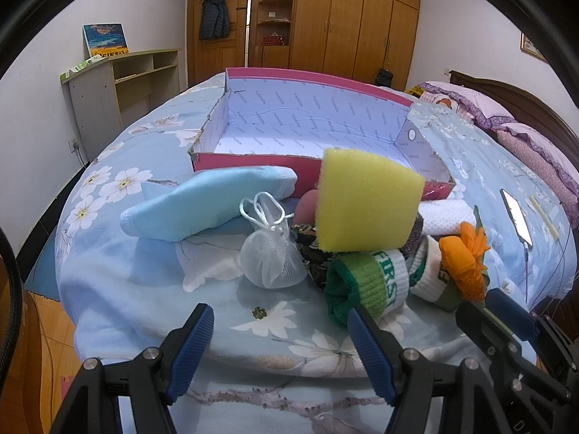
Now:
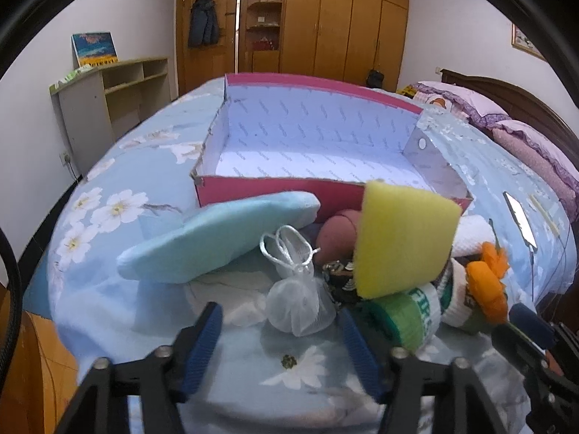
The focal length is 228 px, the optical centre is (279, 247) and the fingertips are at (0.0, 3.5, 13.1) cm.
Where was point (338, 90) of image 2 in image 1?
[330, 83]
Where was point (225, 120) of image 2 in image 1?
[225, 109]
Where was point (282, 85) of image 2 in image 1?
[278, 78]
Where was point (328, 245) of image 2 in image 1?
[304, 213]
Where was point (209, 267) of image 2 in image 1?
[198, 227]
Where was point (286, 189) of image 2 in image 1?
[268, 163]
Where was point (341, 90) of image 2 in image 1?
[333, 83]
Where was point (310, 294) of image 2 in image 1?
[278, 246]
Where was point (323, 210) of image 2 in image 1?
[301, 184]
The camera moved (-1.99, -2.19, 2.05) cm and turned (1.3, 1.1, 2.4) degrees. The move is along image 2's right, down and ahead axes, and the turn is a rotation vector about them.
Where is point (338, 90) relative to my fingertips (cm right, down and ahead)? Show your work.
Match in image 1: (330, 83)
Lens distortion: too large to triangulate
Depth ~ 23.3 cm
Right of the camera ~ 7.5 cm
Down from the camera ~ -20.1 cm
Offset = (right, down, depth) - fingertips = (7.5, -20.1, 23.3) - (0.0, 3.5, 13.1) = (7.5, -23.6, 10.2) cm
Between the fingers? no
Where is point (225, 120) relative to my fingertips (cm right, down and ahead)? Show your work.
Match in image 1: (225, 109)
Lens distortion: too large to triangulate
Depth ~ 24.9 cm
Right of the camera ~ -6.7 cm
Down from the camera ~ -16.0 cm
Offset = (right, down, depth) - fingertips = (-6.7, -16.0, 24.9) - (0.0, 3.5, 13.1) = (-6.7, -19.5, 11.8) cm
Between the fingers? no
